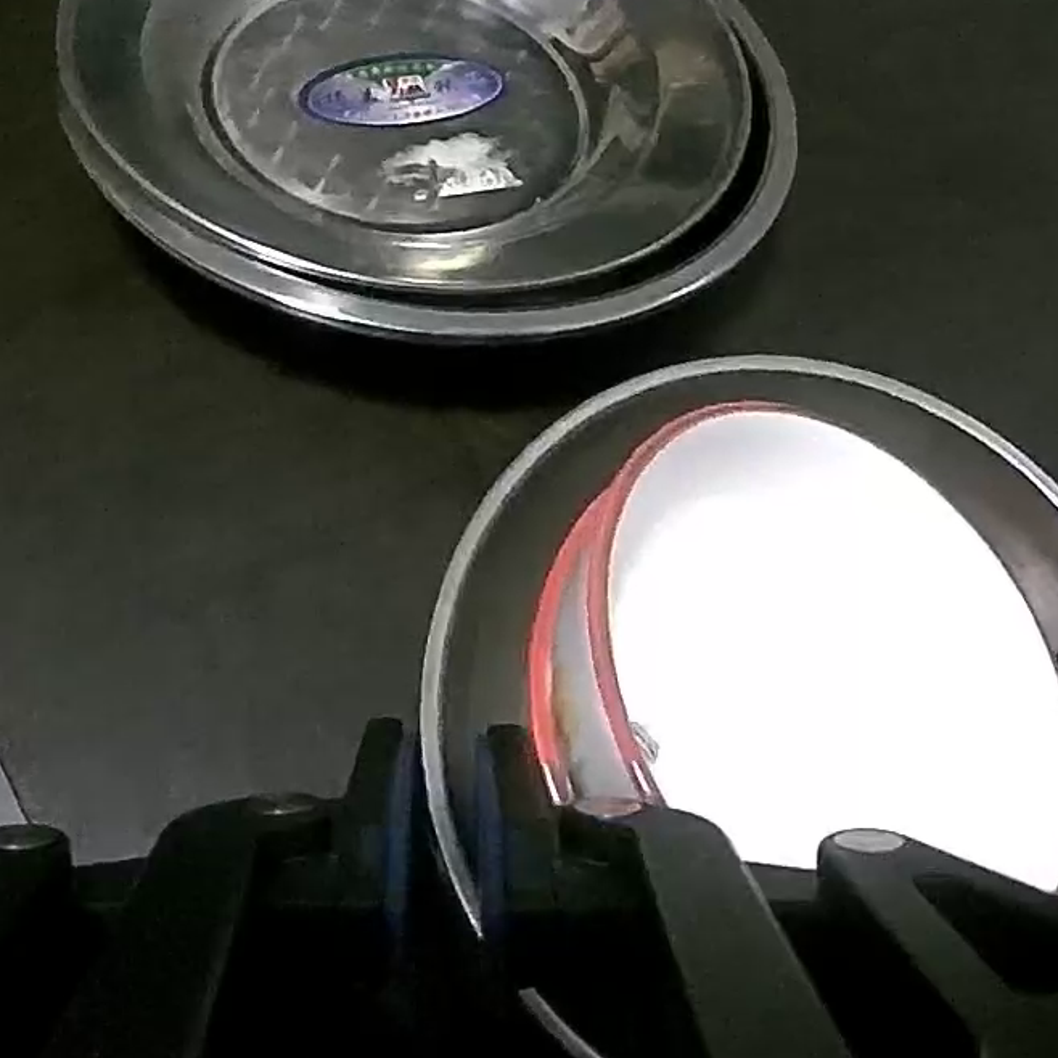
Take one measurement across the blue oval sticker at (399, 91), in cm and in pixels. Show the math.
True size ≈ 5.0 cm
Edges: (298, 91), (504, 91)
Size in the image = 504 − 298 = 206 px
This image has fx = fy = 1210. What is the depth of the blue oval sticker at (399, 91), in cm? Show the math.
Distance from the camera = focal length × true size ÷ size in the image = 1210 × 5.0 ÷ 206 = 29.4 cm
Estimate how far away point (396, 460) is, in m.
0.237
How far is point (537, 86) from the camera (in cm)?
28.8
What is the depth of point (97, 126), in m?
0.227
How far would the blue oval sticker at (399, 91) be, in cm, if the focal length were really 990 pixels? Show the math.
Distance from the camera = focal length × true size ÷ size in the image = 990 × 5.0 ÷ 206 = 24.0 cm
